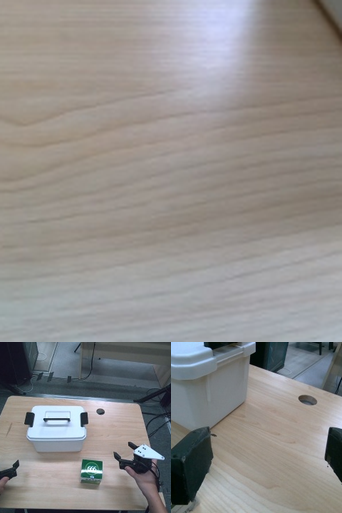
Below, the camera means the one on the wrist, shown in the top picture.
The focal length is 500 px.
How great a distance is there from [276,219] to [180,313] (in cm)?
4.7

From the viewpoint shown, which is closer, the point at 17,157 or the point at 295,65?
the point at 17,157

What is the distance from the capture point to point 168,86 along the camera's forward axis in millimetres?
208

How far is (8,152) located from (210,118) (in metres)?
0.077

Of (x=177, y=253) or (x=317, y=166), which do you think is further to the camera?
(x=317, y=166)

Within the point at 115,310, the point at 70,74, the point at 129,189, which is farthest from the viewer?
the point at 70,74

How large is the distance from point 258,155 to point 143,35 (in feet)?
0.277

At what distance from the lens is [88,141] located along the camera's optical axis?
7.28 inches

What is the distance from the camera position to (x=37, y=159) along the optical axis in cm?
17.7

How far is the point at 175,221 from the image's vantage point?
0.166m

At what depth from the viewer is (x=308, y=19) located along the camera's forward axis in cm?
25.0

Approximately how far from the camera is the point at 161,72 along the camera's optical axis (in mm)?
213

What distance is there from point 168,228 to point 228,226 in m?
0.020

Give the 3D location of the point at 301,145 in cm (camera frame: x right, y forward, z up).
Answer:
(5.1, 19.2, 1.0)

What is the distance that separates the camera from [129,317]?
14.4 cm

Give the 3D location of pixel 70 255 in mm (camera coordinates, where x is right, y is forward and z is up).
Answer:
(-31, 155, -26)

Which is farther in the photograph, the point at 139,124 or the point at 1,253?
the point at 139,124

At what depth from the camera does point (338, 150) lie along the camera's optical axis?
7.55 inches

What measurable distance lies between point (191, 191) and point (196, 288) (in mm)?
36

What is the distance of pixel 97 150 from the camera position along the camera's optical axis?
18.3 centimetres

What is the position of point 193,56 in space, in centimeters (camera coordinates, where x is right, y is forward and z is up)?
(1.0, 22.2, 5.2)

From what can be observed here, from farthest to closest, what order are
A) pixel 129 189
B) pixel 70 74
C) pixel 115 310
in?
1. pixel 70 74
2. pixel 129 189
3. pixel 115 310
